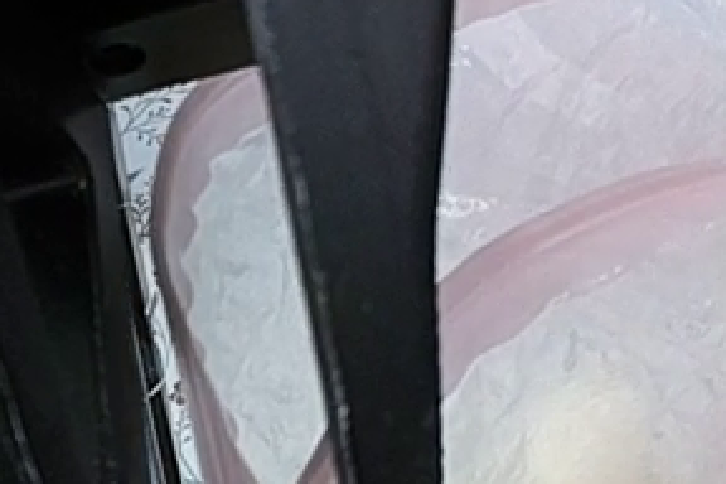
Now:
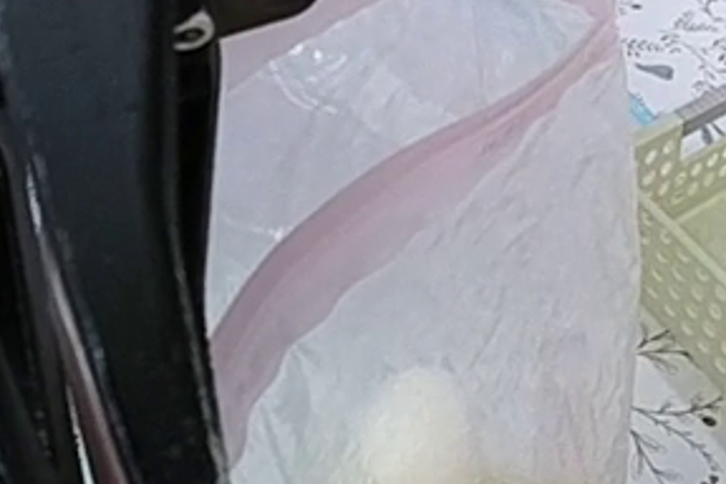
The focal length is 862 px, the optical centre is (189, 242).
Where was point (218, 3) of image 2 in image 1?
moved
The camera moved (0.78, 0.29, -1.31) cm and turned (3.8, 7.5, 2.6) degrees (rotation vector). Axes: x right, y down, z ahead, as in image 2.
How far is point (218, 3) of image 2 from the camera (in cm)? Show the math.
Same point in image 1: it moved, so can't triangulate
Depth by eye: about 11.1 cm
